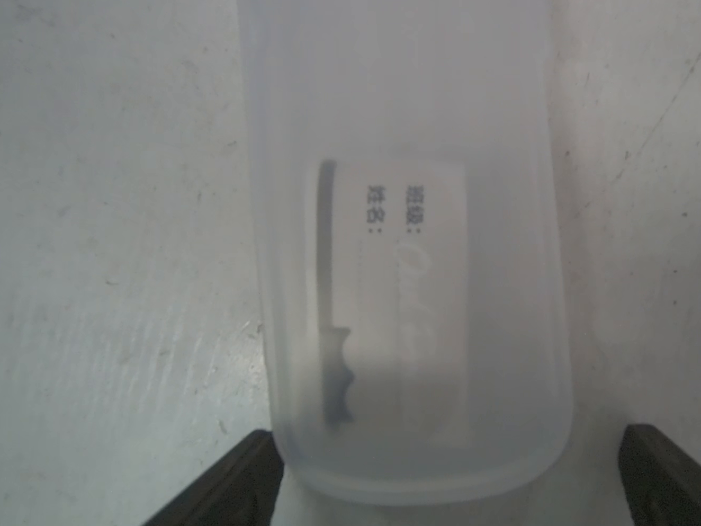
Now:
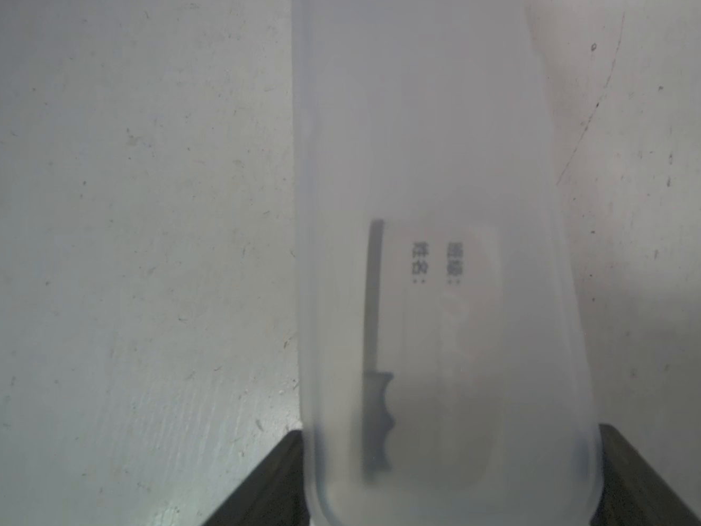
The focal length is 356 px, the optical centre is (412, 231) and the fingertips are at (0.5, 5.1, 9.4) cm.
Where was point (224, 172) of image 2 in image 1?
[168, 77]
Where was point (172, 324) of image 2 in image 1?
[97, 288]
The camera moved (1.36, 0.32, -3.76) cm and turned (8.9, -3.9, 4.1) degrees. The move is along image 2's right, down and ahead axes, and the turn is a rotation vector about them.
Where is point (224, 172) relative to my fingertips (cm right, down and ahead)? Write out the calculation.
Same point in image 1: (168, 77)
Lens distortion: small
Without the rotation = (168, 77) rotated by (-8.9, 3.9, -4.1) degrees = (205, 159)
Shift in x = 205 − 224 = -19 px
Pixels from centre = 205 − 412 = -207 px
Depth = (focal length × move right − pixels from centre × move ahead) ÷ shift = (356 × 1.36 − (-207) × (-3.76)) ÷ (-19) = (484.16 − 778.32) ÷ (-19) = -294.16 ÷ (-19) = 15.5 cm
Right of the camera ≈ -8.2 cm
Down from the camera ≈ -2.4 cm
Offset = (right, down, depth) − fingertips = (-8.2, -2.4, 15.5) − (0.5, 5.1, 9.4) = (-8.7, -7.5, 6.1) cm
Between the fingers? no
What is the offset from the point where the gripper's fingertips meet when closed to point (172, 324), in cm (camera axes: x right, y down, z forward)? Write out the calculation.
Same point in image 1: (97, 288)
Lens distortion: small
Without the rotation = (97, 288) rotated by (-8.9, 3.9, -4.1) degrees = (133, 363)
Shift in x = 133 − 172 = -39 px
Pixels from centre = 133 − 412 = -279 px
Depth = (focal length × move right − pixels from centre × move ahead) ÷ shift = (356 × 1.36 − (-279) × (-3.76)) ÷ (-39) = (484.16 − 1049.04) ÷ (-39) = -564.88 ÷ (-39) = 14.5 cm
Right of the camera ≈ -9.8 cm
Down from the camera ≈ 3.5 cm
Offset = (right, down, depth) − fingertips = (-9.8, 3.5, 14.5) − (0.5, 5.1, 9.4) = (-10.3, -1.6, 5.1) cm
Between the fingers? no
